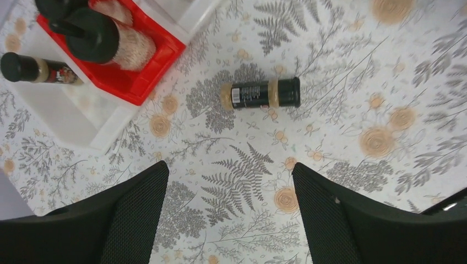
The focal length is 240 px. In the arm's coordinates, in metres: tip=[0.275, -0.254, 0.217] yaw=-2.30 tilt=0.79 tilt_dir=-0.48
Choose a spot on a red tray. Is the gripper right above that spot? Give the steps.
Red tray: at (130, 85)
Spot straight below the gripper: (267, 130)
Offset right in the picture ≈ -0.207 m
Offset up in the picture ≈ 0.068 m
Picture right, in the arm's axes = (cos(yaw), sin(yaw)) = (cos(-2.30), sin(-2.30)) = (-0.666, -0.746)
Picture up, in the arm's axes = (-sin(yaw), cos(yaw)) = (0.746, -0.666)
Move = offset right × picture right + offset up × picture up = -0.207 × (-0.666, -0.746) + 0.068 × (0.746, -0.666) = (0.189, 0.109) m
Goal = tip + move = (0.275, -0.254) + (0.189, 0.109) = (0.464, -0.145) m
Distance to move = √(0.189² + 0.109²) = 0.218 m
Lined up (within 0.02 m)? 0.218 ≥ 0.02, so no
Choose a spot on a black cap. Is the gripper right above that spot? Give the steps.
Black cap: at (20, 67)
Spot straight below the gripper: (267, 130)
Offset right in the picture ≈ -0.333 m
Offset up in the picture ≈ 0.091 m
Picture right, in the arm's axes = (cos(yaw), sin(yaw)) = (cos(-2.30), sin(-2.30)) = (-0.666, -0.746)
Picture up, in the arm's axes = (-sin(yaw), cos(yaw)) = (0.746, -0.666)
Move = offset right × picture right + offset up × picture up = -0.333 × (-0.666, -0.746) + 0.091 × (0.746, -0.666) = (0.290, 0.188) m
Goal = tip + move = (0.275, -0.254) + (0.290, 0.188) = (0.565, -0.066) m
Distance to move = √(0.290² + 0.188²) = 0.346 m
Lined up (within 0.02 m)? 0.346 ≥ 0.02, so no
